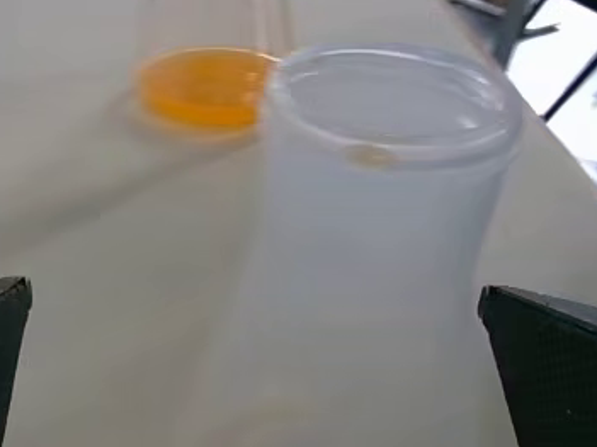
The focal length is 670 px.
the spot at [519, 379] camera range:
0.10 m
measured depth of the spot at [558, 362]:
0.09 m
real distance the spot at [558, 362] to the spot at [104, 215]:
0.25 m
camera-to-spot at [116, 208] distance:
0.31 m
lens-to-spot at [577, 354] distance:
0.08 m
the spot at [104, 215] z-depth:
0.31 m
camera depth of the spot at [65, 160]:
0.34 m
